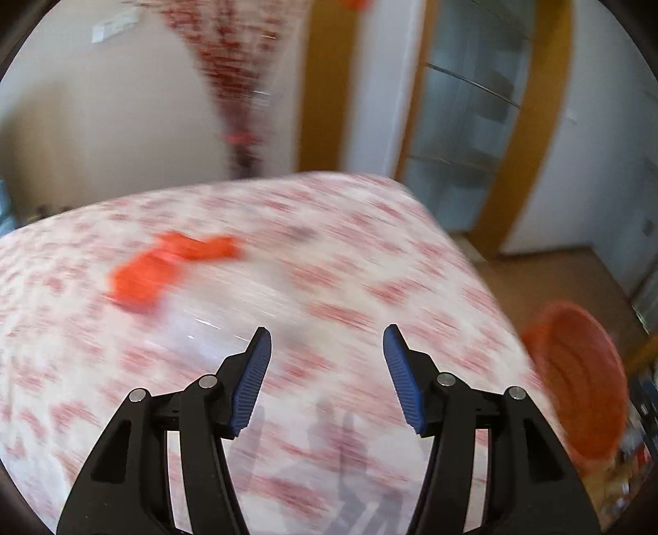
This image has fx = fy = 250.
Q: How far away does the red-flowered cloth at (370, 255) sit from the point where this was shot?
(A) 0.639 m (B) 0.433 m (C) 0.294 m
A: C
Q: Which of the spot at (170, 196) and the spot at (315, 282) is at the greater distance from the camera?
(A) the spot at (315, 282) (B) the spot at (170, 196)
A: B
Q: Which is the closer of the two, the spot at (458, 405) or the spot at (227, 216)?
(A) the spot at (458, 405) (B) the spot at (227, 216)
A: A
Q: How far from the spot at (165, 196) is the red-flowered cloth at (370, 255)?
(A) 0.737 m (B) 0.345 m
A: B
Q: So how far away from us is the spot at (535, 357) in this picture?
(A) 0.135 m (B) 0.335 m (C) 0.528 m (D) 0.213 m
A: D
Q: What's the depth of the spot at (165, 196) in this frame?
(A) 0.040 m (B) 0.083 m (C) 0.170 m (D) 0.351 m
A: D
